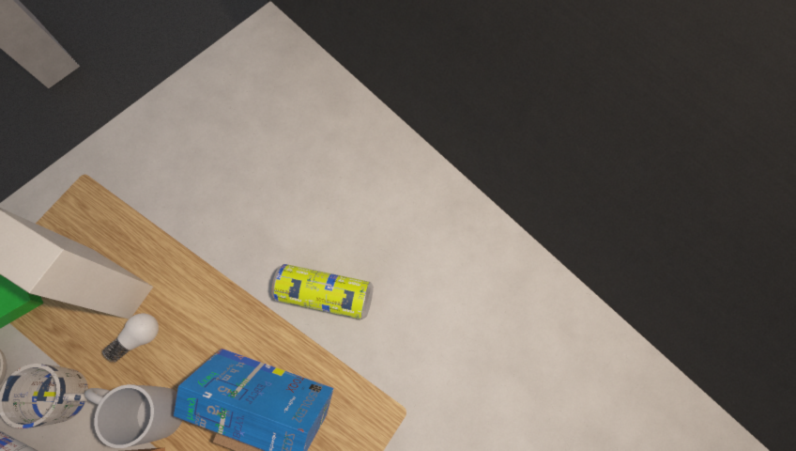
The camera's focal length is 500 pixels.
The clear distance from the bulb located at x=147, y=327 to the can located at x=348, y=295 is 166 millimetres.
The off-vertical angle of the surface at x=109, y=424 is 0°.
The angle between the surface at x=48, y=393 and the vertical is 90°.
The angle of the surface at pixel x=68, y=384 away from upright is 2°.
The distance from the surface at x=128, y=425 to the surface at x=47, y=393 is 138 millimetres.
